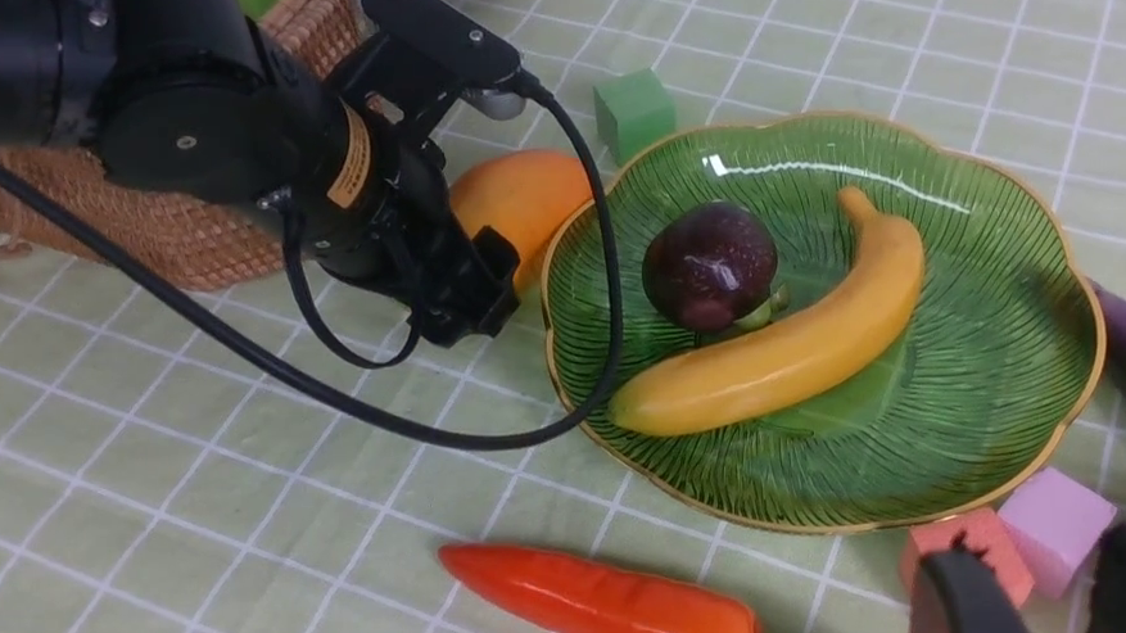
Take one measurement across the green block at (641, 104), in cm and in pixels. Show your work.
Physical size ≈ 4.3 cm
Edge pixels: (600, 131), (666, 89)
Apparent size = sqrt((666 - 600)^2 + (131 - 89)^2) = 78 px
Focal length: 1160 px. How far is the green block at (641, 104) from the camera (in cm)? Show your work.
Depth = focal length * physical size / apparent size = 1160 * 4.3 / 78 = 63.9 cm
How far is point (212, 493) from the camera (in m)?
0.539
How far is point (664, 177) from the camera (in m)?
0.610
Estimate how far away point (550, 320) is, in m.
0.533
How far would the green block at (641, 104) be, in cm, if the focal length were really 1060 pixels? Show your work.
Depth = focal length * physical size / apparent size = 1060 * 4.3 / 78 = 58.4 cm
